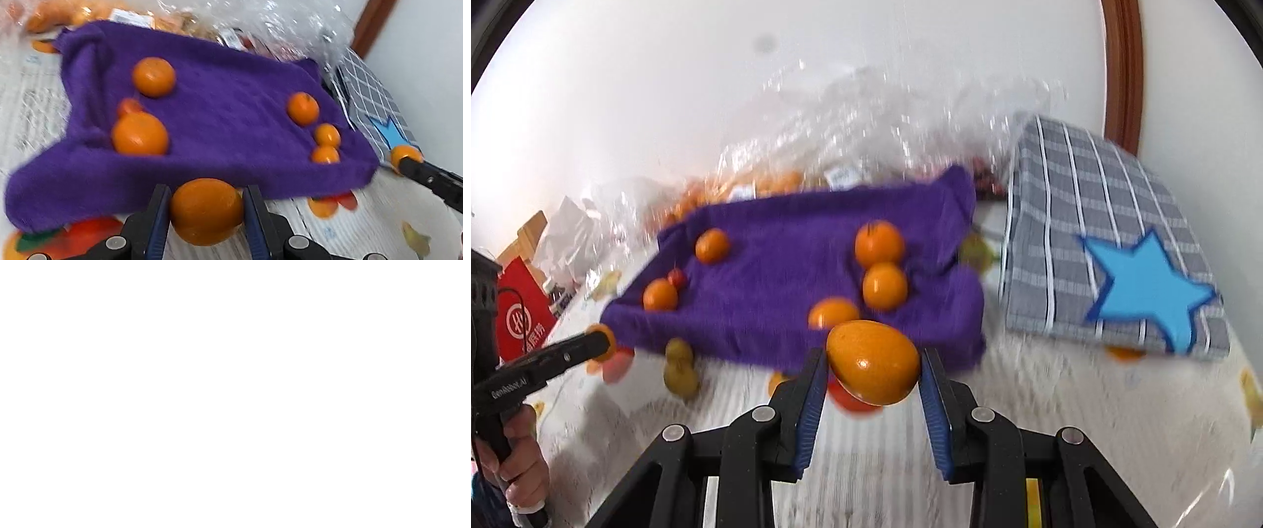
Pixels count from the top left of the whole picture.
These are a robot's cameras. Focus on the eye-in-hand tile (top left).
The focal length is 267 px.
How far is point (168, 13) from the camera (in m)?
0.361
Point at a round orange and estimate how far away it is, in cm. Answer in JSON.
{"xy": [207, 210], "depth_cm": 10.7}
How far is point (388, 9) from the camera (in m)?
0.581
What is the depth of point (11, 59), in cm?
22.1
